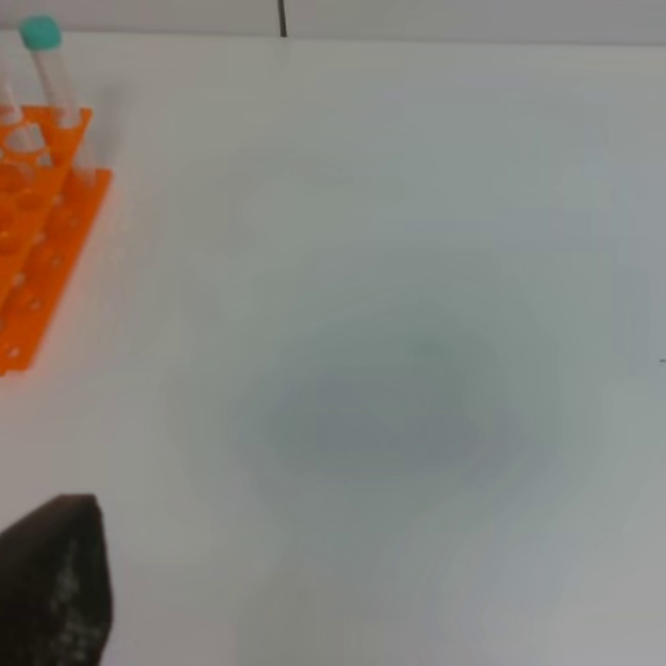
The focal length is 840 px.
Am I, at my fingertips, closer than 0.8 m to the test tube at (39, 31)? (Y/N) Y
